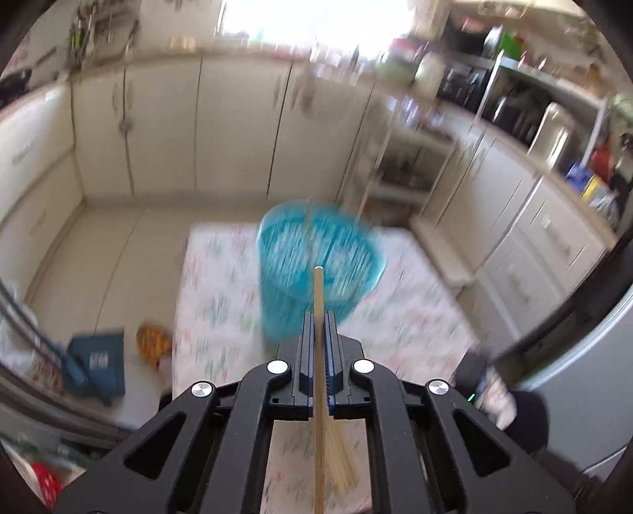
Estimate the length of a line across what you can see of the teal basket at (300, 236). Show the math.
True size: about 12.7 cm
Edges: (260, 274), (384, 266)
Apparent size = sqrt((384 - 260)^2 + (274 - 266)^2) = 124 px
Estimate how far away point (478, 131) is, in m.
0.745
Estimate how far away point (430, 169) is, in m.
1.051
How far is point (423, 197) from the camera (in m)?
1.054
